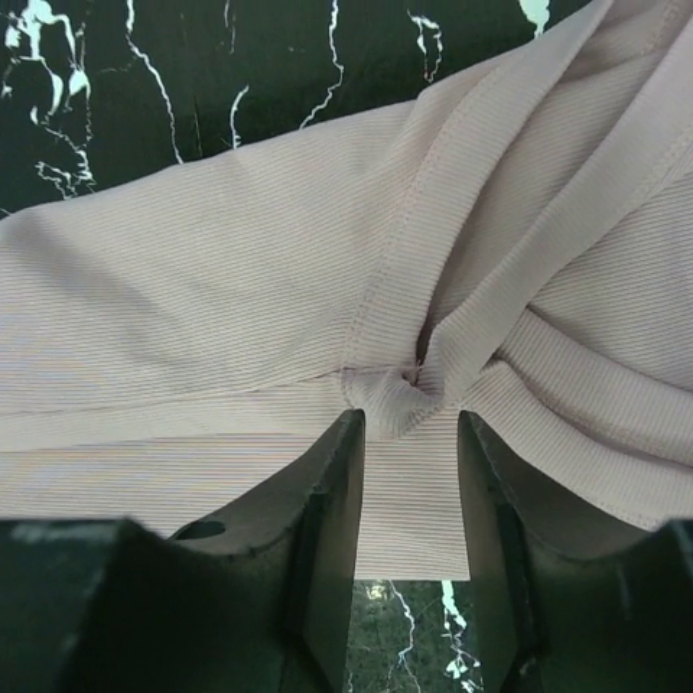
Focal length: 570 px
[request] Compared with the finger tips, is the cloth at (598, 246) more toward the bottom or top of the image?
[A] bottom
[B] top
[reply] B
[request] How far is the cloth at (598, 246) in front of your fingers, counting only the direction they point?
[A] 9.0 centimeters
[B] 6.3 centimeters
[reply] B
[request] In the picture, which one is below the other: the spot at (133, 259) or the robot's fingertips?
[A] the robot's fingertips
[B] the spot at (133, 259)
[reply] A
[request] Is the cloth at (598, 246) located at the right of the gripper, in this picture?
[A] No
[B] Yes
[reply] B
